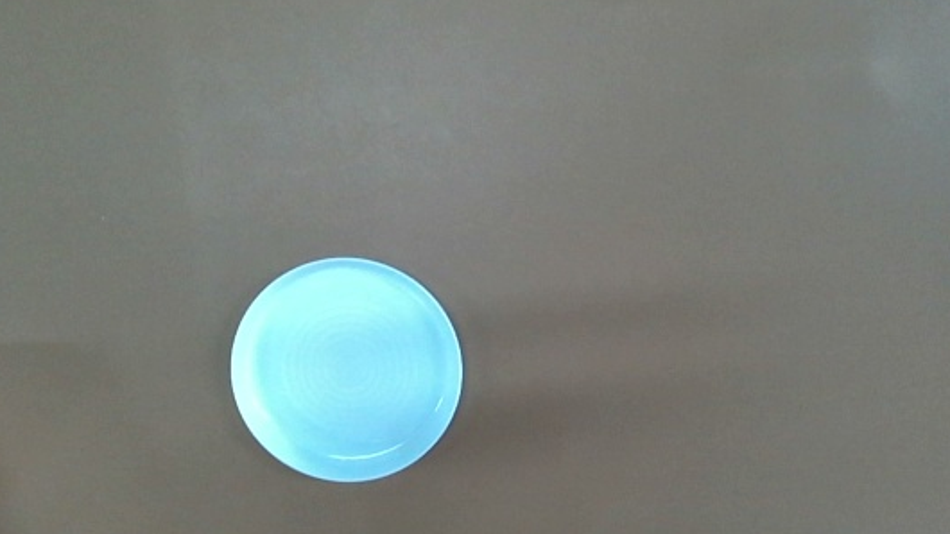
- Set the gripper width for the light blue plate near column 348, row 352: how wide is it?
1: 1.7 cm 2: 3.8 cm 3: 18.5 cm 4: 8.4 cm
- 3: 18.5 cm
